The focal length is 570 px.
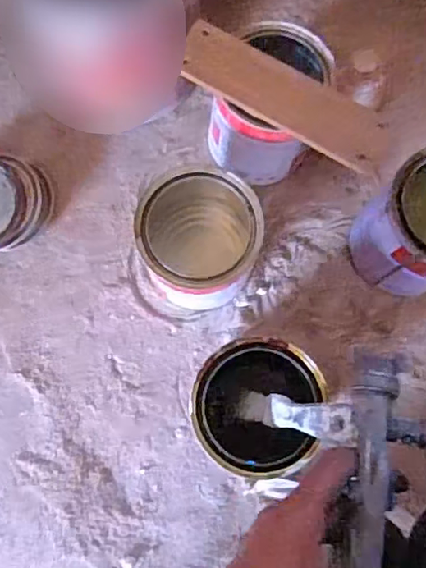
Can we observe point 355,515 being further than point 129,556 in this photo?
No

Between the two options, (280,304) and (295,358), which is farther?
(280,304)

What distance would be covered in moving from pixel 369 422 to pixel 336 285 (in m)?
0.290

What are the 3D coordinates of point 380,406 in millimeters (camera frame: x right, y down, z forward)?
(93, 68, 323)

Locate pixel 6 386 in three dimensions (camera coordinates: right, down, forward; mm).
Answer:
(-212, 105, 590)

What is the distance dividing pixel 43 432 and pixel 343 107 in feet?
1.488

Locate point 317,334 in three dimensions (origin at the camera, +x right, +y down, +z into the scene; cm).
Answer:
(10.7, 5.2, 59.6)

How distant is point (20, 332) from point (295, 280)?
29.4 centimetres

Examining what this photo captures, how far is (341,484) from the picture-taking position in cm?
32.1

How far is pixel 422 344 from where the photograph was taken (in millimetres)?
587

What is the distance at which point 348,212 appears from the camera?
2.013ft

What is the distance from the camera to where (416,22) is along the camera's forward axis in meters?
0.623

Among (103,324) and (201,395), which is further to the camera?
(103,324)

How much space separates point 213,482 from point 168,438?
6.1 centimetres

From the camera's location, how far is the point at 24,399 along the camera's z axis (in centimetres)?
58.6

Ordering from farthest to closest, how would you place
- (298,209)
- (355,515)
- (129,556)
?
(298,209) > (129,556) > (355,515)

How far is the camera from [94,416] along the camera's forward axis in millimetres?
583

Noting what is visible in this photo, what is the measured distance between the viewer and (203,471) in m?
0.571

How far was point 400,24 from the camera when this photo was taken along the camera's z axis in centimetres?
62.6

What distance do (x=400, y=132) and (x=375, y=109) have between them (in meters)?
0.040

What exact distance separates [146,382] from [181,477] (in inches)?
3.91

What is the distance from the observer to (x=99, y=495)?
0.563 metres

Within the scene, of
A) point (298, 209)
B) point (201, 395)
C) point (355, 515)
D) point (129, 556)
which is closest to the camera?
point (355, 515)
